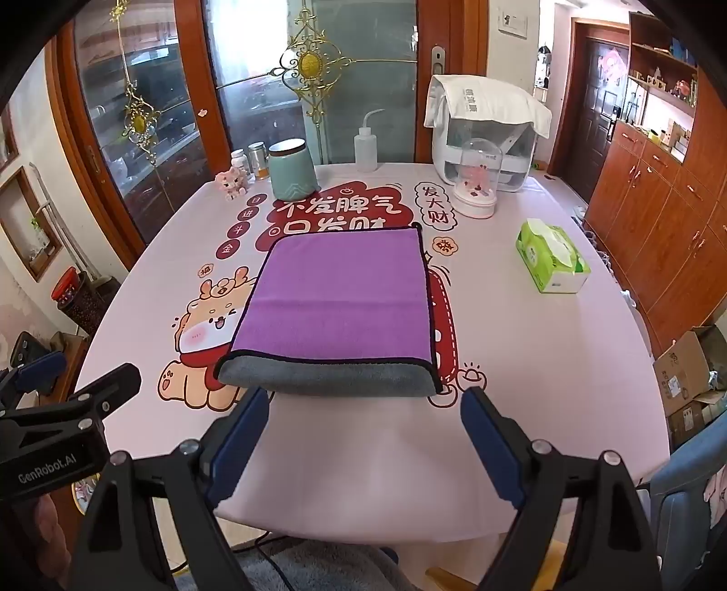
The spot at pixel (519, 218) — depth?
approx. 563 mm
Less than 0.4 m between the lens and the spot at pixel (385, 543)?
yes
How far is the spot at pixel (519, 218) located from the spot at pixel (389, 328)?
approx. 452 mm
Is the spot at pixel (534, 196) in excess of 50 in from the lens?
no
